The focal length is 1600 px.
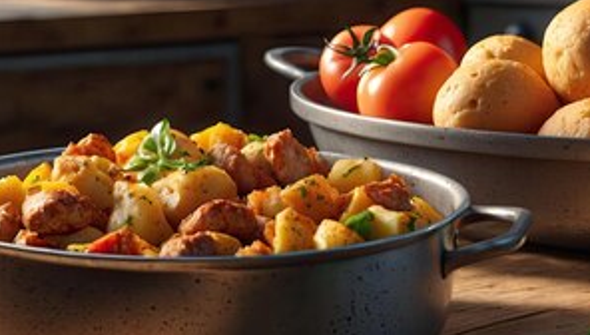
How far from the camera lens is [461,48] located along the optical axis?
140 centimetres

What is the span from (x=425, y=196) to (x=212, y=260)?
26cm

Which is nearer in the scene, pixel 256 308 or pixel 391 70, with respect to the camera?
pixel 256 308

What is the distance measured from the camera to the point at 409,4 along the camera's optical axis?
350cm

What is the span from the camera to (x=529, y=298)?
3.56ft

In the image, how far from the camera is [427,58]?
1255mm

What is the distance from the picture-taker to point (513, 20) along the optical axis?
11.7ft

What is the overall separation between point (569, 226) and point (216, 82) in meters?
2.02

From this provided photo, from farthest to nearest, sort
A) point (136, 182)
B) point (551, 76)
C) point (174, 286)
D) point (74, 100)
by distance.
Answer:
point (74, 100)
point (551, 76)
point (136, 182)
point (174, 286)

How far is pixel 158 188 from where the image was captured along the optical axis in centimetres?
95

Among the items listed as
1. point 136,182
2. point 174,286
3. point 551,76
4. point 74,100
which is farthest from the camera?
point 74,100

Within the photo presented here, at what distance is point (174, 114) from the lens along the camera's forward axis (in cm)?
307

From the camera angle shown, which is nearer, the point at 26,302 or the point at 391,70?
the point at 26,302

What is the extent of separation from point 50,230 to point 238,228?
0.10 m

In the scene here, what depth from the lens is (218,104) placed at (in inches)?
123

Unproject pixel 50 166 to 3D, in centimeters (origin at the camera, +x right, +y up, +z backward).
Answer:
(-16, 0, -108)

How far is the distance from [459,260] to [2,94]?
2052mm

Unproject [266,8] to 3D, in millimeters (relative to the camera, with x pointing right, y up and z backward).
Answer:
(-58, 316, -3189)

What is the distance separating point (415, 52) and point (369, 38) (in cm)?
7

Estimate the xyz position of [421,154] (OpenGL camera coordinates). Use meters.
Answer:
(0.09, 0.01, -1.20)

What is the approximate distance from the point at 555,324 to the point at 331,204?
180mm

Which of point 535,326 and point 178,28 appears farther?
point 178,28

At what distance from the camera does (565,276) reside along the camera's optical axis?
115cm
